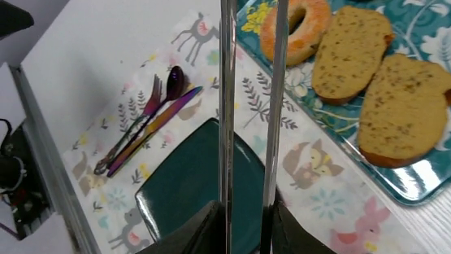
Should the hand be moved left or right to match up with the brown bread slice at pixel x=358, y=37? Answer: right
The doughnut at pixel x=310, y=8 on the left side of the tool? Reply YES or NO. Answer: NO
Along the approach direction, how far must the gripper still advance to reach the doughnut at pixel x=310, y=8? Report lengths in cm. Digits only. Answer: 31.2
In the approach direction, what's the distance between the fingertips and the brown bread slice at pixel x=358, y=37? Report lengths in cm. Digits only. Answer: 26.5
